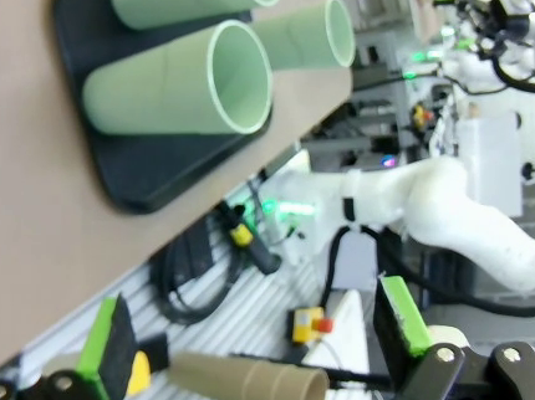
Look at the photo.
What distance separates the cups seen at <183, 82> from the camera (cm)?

Around 32.1 cm.

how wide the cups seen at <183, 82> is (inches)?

Best guess: 2.9 in.

